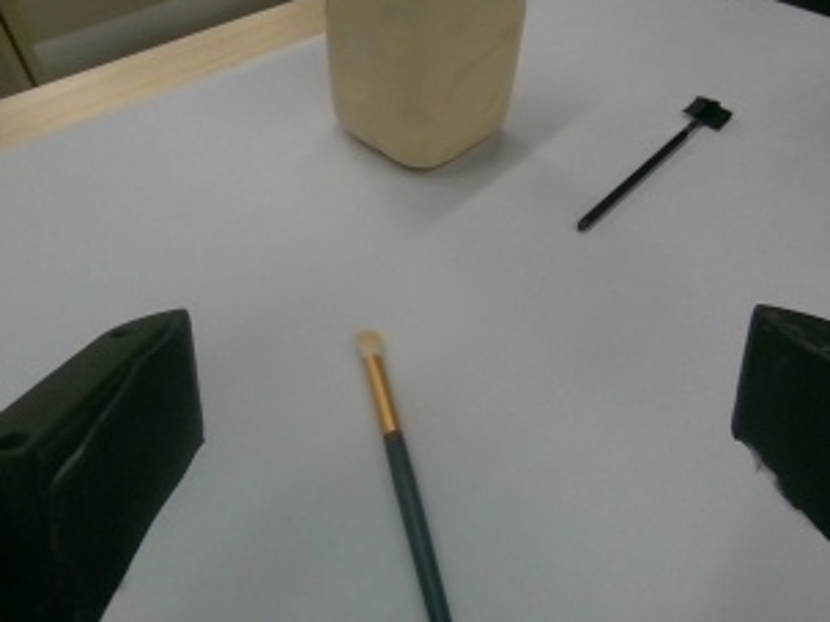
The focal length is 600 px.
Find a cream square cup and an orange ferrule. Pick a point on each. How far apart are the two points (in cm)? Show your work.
Cream square cup: pixel (428, 53), depth ≈ 27.1 cm
Orange ferrule: pixel (382, 393), depth ≈ 22.8 cm
Difference in the image plane ≈ 14.9 cm
Depth difference = 27.1 - 22.8 = 4.3 cm
Straight-line distance = √(difference in the image plane² + depth difference²) = √(14.9² + 4.3²) = 15.5 cm
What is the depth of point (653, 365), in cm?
24.7
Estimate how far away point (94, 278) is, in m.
0.270
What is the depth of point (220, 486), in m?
0.207
